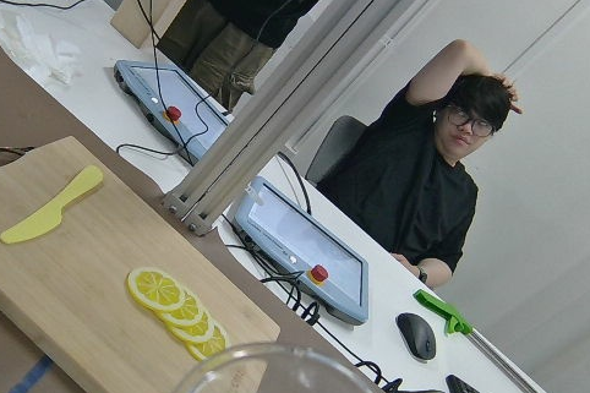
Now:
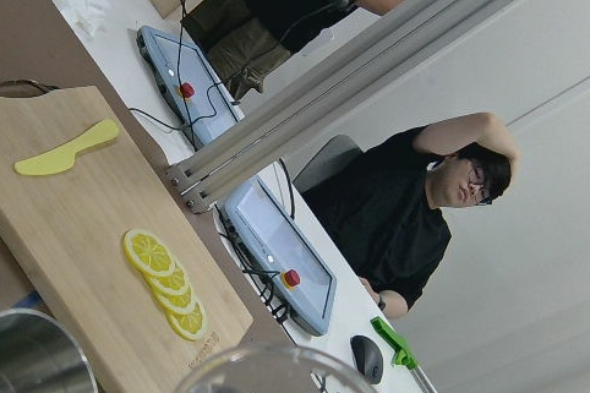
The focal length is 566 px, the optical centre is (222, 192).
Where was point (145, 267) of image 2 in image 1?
[154, 304]
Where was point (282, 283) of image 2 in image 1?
[310, 280]
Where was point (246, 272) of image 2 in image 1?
[267, 280]
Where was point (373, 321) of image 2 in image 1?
[416, 295]
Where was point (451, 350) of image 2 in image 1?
[509, 303]
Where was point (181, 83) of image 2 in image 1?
[167, 108]
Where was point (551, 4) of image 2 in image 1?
out of view
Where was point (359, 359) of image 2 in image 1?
[409, 337]
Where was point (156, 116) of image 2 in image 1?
[148, 147]
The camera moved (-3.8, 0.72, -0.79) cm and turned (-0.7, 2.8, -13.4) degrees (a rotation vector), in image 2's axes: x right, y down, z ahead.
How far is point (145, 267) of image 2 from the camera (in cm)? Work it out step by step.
In image 1: (154, 304)
Lens distortion: small
With the camera's turn undone = (154, 304) rotated by (0.7, -2.8, 13.4) degrees = (103, 276)
Shift in x = 103 - 145 = -42 px
Pixels from centre = 103 - 222 = -119 px
Depth = (focal length * move right - pixels from centre * move ahead) / shift = (566 * (-3.8) - (-119) * (-0.79)) / (-42) = (-2150.8 - 94.01) / (-42) = -2244.81 / (-42) = 53.4 cm
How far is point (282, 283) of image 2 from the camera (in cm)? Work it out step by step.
In image 1: (310, 280)
Lens distortion: small
With the camera's turn undone = (310, 280) rotated by (0.7, -2.8, 13.4) degrees = (260, 287)
Shift in x = 260 - 282 = -22 px
Pixels from centre = 260 - 222 = 38 px
Depth = (focal length * move right - pixels from centre * move ahead) / shift = (566 * (-3.8) - 38 * (-0.79)) / (-22) = (-2150.8 - (-30.02)) / (-22) = -2120.78 / (-22) = 96.4 cm
